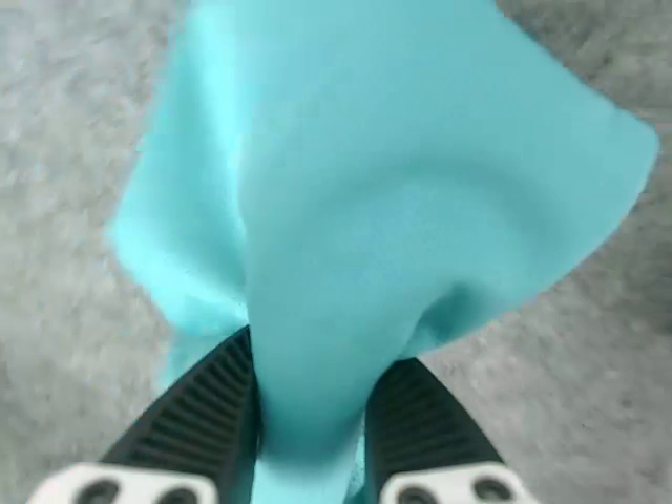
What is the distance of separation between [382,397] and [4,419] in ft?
0.717

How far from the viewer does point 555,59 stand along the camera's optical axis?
0.152 metres

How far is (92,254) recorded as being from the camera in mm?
190

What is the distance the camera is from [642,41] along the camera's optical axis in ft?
0.491

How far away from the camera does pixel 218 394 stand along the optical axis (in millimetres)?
98

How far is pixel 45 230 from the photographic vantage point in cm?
18.7

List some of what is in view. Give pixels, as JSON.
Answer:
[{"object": "teal shirt", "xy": [399, 200]}]

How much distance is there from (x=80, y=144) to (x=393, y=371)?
0.462 ft

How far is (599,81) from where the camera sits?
0.508 ft

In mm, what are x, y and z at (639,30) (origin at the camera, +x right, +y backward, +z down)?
(92, -148, -70)

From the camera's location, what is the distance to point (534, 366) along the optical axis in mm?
201

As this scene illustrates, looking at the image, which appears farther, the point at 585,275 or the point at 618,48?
the point at 585,275

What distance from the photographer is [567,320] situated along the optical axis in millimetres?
191

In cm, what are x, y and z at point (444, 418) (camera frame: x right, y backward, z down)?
(1.9, -9.3, 3.3)

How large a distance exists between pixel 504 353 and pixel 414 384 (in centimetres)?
10.8

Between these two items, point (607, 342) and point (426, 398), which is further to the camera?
point (607, 342)

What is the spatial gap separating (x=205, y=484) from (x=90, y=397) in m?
0.178

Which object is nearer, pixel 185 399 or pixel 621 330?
pixel 185 399
